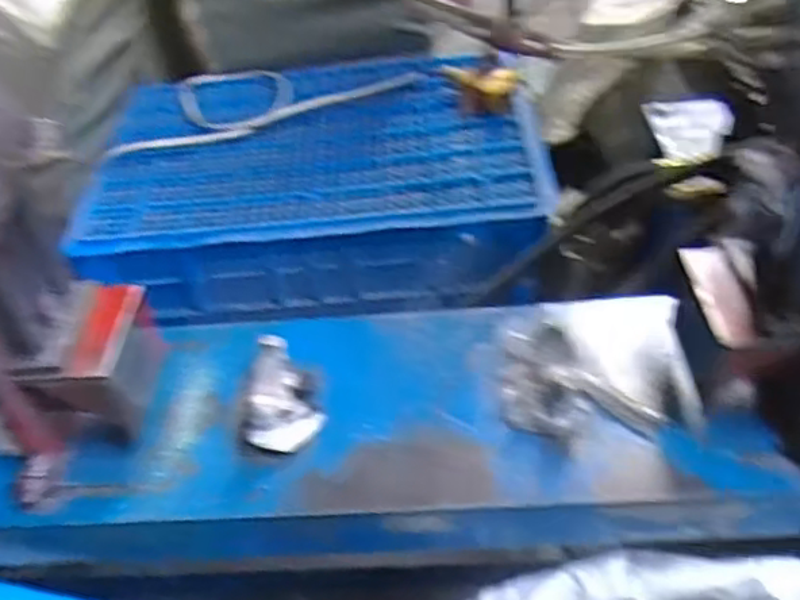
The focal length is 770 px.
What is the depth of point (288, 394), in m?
0.568
